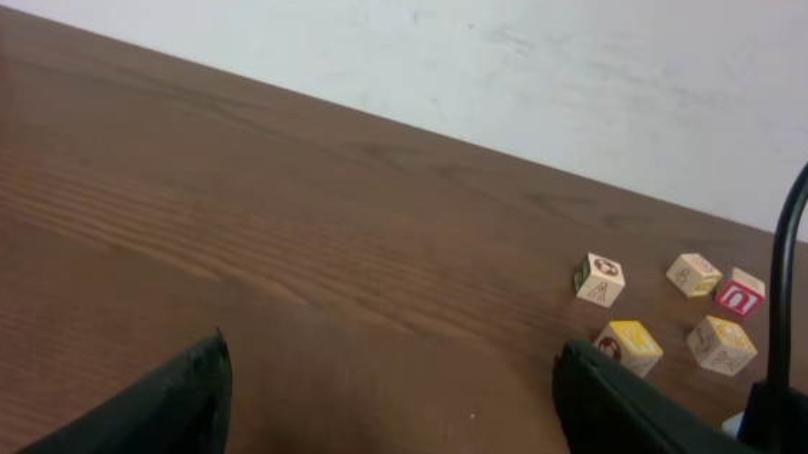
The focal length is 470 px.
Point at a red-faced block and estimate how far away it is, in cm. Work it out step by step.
Position in the image: (739, 295)
Edges: (731, 310), (751, 275)
Size in pixels = √((751 − 731)² + (310 − 275)²) = 40 px
Physical size ≈ 3.8 cm
Depth = focal length × physical size / size in pixels = 470 × 3.8 / 40 = 44.6 cm
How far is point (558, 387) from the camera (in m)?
0.095
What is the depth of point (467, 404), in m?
0.288
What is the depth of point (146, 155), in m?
0.409
